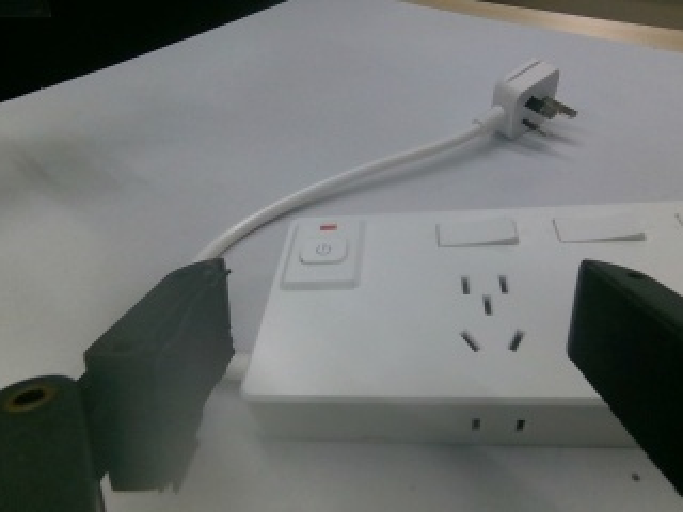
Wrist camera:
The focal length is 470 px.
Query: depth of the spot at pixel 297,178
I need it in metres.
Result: 0.266 metres.
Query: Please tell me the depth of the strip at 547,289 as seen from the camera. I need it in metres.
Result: 0.151 metres.
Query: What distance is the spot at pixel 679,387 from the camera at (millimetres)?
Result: 66 millimetres.
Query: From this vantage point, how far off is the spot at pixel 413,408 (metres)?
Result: 0.133 metres.
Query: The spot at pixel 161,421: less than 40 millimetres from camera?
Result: No.
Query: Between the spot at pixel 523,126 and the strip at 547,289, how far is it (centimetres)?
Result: 14.4 centimetres.
